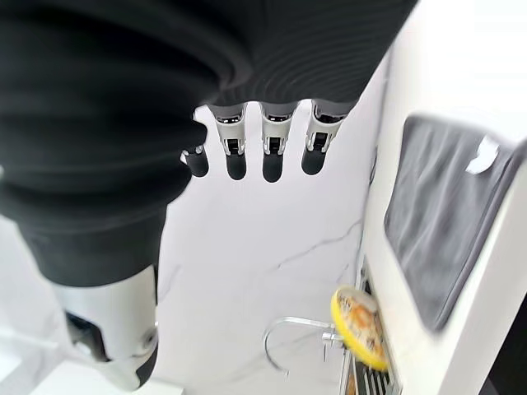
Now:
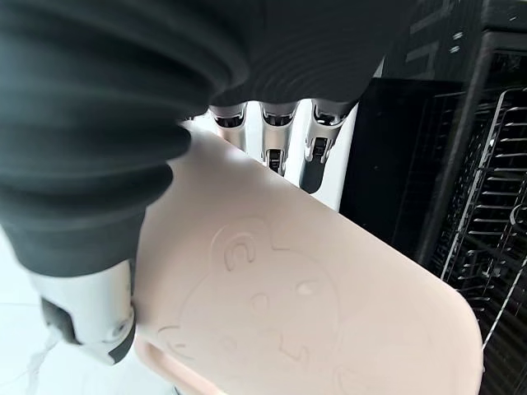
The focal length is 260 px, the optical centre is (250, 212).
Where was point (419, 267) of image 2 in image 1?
out of view
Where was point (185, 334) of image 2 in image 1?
out of view
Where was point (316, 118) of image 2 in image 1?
on the gripper
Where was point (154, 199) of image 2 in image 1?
on the gripper
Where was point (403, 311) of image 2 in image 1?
out of view
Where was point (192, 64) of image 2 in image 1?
on the gripper
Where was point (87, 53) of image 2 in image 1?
on the gripper
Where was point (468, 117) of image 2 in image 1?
out of view
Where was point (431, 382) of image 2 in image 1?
out of view
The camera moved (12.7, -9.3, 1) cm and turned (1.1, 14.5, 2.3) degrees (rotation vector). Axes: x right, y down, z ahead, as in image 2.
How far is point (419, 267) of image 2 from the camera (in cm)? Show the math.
In image 1: out of view, so can't triangulate
Depth by eye ≈ 12.4 cm
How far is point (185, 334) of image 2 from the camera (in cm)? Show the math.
In image 1: out of view, so can't triangulate
Depth by eye ≈ 9.8 cm
